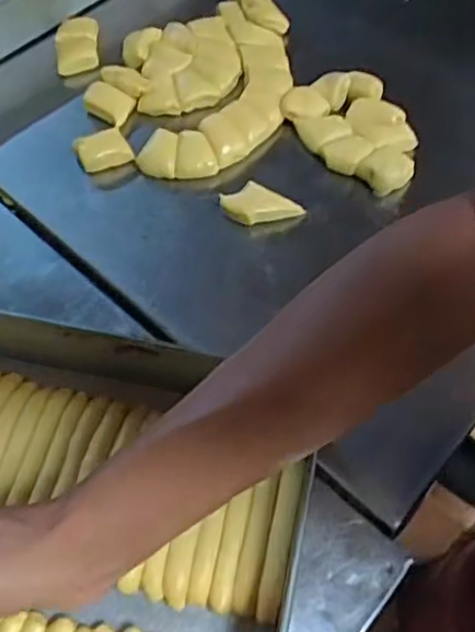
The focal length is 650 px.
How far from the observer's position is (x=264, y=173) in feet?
1.773

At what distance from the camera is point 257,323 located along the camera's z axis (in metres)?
0.476

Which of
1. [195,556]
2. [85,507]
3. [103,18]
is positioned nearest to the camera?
[85,507]

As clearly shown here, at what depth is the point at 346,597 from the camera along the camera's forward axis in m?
0.403

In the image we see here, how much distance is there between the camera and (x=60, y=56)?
2.002 ft

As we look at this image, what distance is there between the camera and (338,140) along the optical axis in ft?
1.810

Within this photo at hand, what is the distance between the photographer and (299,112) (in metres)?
0.570

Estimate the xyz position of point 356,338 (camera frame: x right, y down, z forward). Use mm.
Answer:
(55, 10, 302)

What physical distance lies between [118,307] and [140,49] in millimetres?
270

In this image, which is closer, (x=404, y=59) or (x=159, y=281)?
(x=159, y=281)

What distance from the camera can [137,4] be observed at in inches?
26.83

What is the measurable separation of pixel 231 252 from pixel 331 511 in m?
0.204

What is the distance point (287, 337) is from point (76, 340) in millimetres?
170

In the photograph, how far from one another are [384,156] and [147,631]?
0.399 meters

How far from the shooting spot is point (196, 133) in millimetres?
542

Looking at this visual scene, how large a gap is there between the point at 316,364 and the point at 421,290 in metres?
0.060

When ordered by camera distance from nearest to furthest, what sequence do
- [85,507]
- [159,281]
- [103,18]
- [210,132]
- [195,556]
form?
[85,507]
[195,556]
[159,281]
[210,132]
[103,18]

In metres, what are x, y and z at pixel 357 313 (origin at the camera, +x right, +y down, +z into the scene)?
(0.056, -0.002, 0.300)

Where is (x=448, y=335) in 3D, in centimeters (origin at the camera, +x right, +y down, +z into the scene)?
(10.3, 0.9, 31.7)

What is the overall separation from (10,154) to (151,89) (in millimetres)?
139

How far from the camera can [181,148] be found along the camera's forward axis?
0.539 metres

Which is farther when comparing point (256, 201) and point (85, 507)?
point (256, 201)

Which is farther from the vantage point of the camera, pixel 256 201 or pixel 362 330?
pixel 256 201
